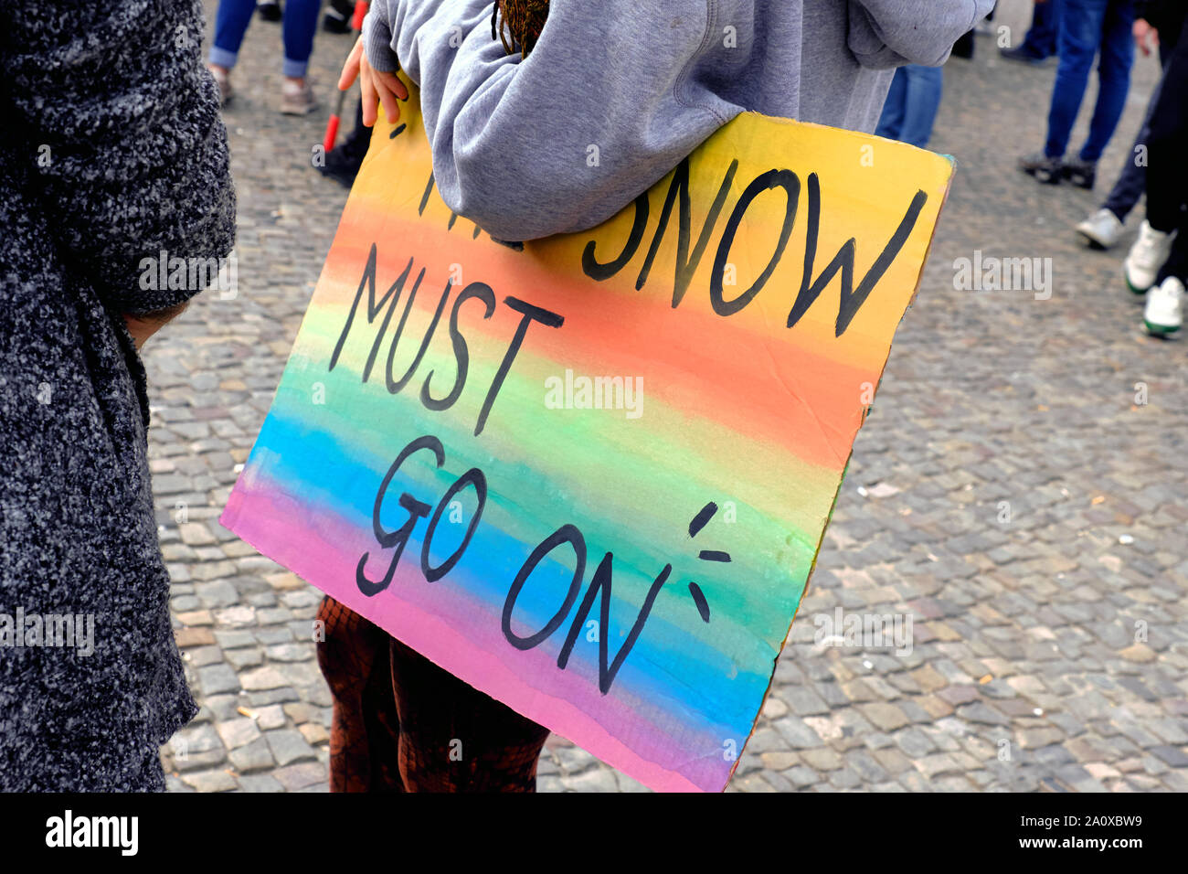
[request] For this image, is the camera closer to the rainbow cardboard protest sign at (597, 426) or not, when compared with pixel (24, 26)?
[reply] no
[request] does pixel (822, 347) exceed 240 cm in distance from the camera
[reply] no
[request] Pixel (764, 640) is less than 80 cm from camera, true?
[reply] no
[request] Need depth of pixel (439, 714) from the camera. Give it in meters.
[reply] 2.182 m
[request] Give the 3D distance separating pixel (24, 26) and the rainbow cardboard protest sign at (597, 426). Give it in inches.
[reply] 29.7 in
